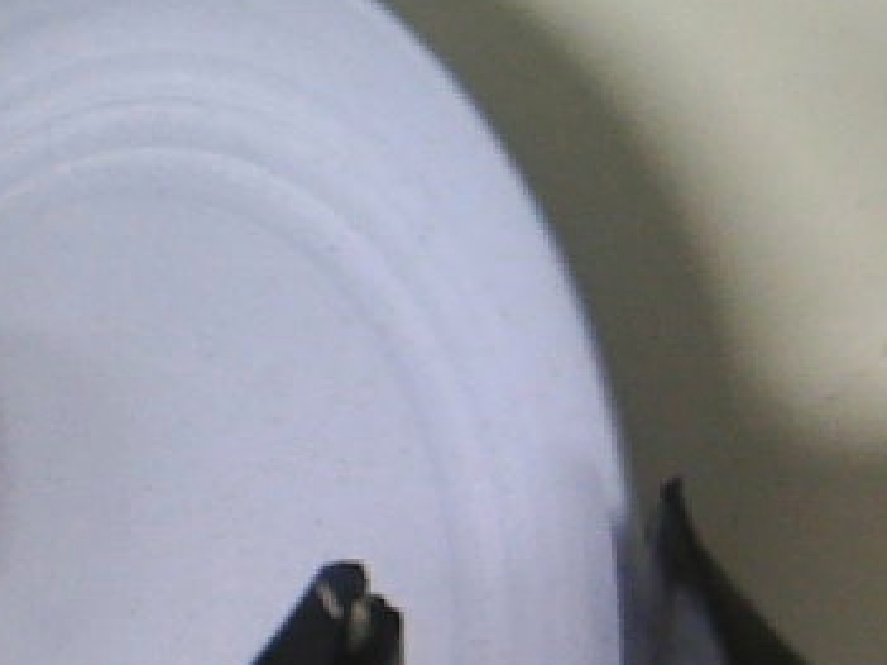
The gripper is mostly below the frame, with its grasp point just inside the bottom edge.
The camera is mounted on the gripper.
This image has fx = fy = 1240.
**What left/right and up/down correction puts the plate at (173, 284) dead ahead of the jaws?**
Left 5.5 centimetres / up 0.3 centimetres.

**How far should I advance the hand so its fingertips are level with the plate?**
Approx. 9.4 centimetres.

